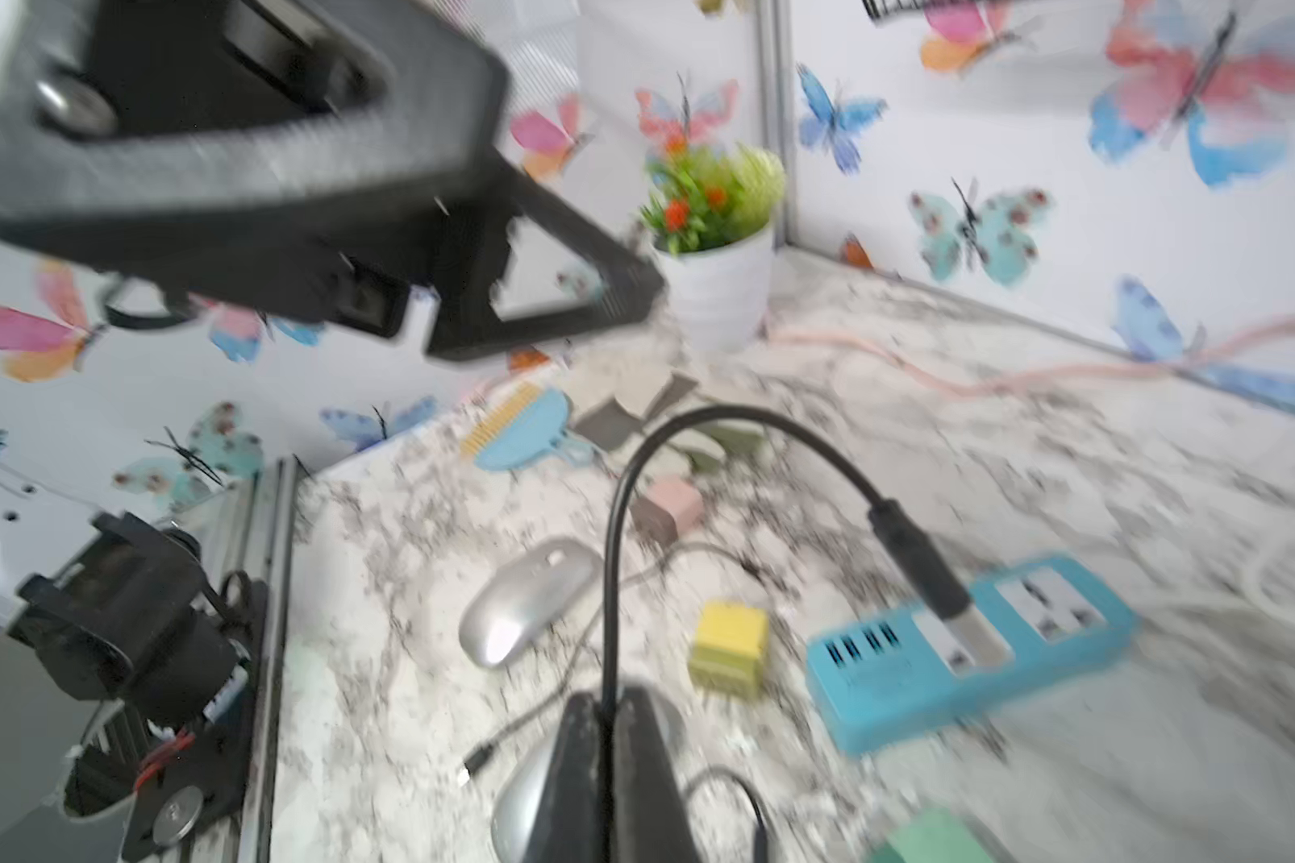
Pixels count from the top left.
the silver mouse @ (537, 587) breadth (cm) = 5.5
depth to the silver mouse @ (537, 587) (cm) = 39.1
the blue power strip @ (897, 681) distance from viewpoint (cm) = 27.5
